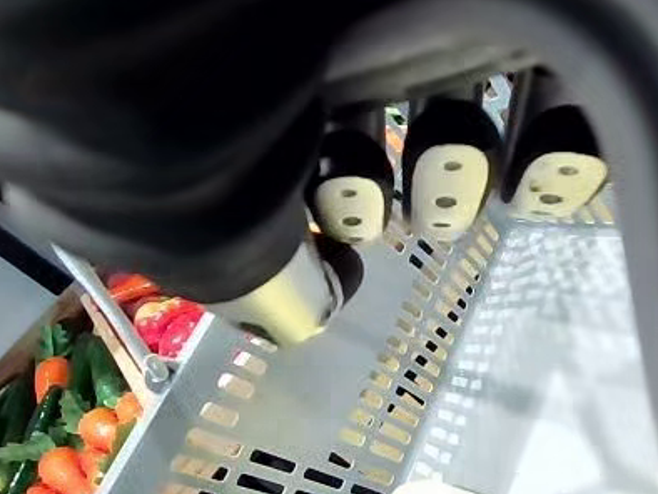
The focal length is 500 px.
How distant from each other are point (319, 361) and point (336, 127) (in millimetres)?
224

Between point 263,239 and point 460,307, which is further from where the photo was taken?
point 460,307

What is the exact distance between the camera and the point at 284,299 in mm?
93

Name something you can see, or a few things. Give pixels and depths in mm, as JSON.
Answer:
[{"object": "darker smooth plastic handle", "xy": [633, 115], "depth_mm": 51}]

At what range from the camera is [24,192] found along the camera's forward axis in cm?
6.5

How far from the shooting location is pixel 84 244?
0.231 feet

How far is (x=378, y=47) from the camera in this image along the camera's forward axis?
6.2 cm

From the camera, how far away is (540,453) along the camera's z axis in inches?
10.99

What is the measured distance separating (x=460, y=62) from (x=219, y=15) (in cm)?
3.1

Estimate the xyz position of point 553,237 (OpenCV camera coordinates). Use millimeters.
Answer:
(151, -6, 335)

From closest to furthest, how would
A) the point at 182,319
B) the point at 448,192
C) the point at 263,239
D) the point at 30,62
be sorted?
1. the point at 30,62
2. the point at 263,239
3. the point at 448,192
4. the point at 182,319

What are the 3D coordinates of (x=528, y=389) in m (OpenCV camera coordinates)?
(0.122, 0.087, 0.302)

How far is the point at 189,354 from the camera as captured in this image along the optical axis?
24.4cm

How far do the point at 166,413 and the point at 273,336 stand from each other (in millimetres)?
159

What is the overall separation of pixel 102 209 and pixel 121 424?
0.714 meters

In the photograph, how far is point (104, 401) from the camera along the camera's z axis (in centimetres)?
73.9

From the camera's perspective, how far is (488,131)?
3.71 inches

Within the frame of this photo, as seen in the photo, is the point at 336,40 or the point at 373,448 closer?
the point at 336,40
